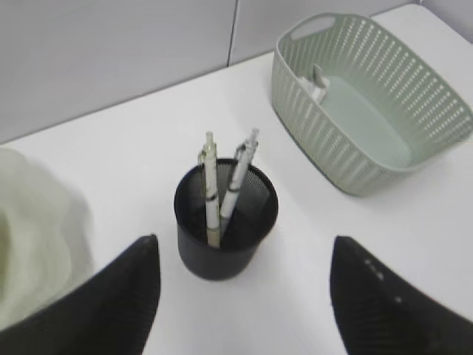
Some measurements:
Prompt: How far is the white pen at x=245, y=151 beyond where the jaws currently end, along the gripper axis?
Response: 0.170 metres

